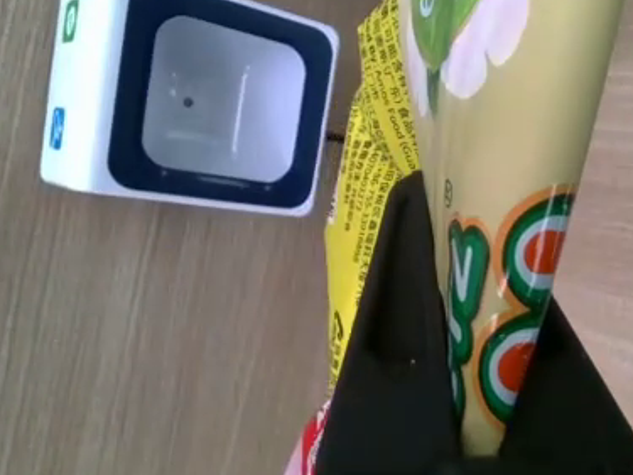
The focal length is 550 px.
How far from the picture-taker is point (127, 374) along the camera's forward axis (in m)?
0.32

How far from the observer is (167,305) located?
319mm

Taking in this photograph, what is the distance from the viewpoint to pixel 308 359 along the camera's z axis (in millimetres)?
363

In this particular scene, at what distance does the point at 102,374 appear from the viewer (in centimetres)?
30.9

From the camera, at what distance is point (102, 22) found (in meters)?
0.23

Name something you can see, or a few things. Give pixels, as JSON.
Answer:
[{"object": "green-and-yellow snack packet", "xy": [515, 122]}, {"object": "white barcode scanner", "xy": [189, 107]}]

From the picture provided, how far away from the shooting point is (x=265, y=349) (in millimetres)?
350

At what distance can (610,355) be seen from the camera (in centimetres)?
34.5

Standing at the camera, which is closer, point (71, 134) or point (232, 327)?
point (71, 134)

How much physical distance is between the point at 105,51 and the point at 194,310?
150mm

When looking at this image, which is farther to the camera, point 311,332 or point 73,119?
point 311,332

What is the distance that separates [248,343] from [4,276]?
0.436ft

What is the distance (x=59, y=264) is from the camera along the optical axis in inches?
11.38

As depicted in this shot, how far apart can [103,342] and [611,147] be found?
0.34m

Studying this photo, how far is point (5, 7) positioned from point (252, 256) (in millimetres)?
168

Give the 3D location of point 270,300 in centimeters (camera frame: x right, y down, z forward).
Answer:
(-2.7, 3.8, 34.6)

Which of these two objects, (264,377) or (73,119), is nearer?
(73,119)

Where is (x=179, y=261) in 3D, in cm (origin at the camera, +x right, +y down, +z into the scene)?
(-7.4, 1.3, 31.7)
